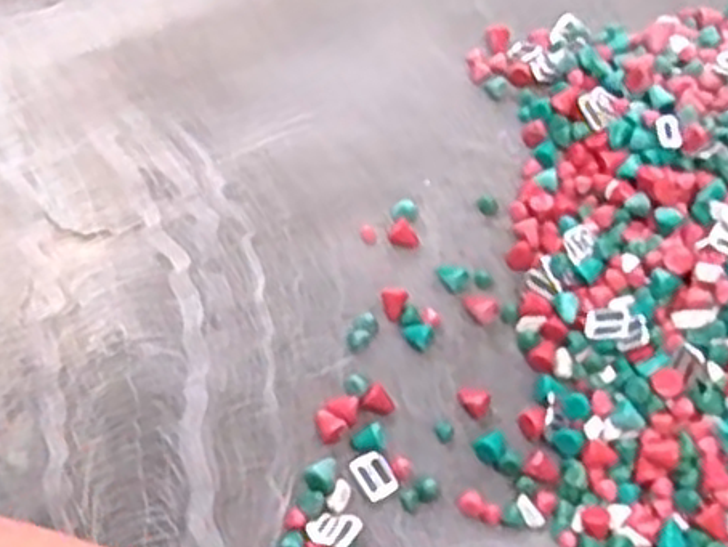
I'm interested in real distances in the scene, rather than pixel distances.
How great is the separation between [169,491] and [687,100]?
0.341 metres

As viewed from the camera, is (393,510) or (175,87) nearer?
(393,510)

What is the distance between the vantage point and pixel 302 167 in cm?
56.0

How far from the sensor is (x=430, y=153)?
0.572m

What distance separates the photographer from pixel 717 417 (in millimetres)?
471

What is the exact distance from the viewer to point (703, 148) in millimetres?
514

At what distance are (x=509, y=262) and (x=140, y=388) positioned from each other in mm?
207

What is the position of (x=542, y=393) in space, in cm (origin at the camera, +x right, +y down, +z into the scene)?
(9.1, 6.1, 50.5)

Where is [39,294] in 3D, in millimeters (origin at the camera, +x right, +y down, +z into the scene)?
(-172, 11, 528)

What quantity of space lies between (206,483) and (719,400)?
24.9 centimetres

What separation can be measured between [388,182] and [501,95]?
3.47 inches

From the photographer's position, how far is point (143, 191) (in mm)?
550

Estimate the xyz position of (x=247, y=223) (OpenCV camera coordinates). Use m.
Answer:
(-0.063, -0.027, 0.542)

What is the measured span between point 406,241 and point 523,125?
0.337 feet

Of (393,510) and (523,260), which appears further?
(523,260)

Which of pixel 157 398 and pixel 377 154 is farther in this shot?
pixel 377 154

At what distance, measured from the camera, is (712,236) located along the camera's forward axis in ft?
1.618

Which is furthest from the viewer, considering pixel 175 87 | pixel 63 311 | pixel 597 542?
pixel 175 87

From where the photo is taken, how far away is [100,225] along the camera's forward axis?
54.9 cm

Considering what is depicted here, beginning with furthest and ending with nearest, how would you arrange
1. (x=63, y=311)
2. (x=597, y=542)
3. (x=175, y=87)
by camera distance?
(x=175, y=87) > (x=63, y=311) > (x=597, y=542)

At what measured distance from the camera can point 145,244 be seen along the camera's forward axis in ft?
1.775

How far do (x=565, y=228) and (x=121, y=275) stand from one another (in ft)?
0.792

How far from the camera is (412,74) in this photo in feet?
1.939
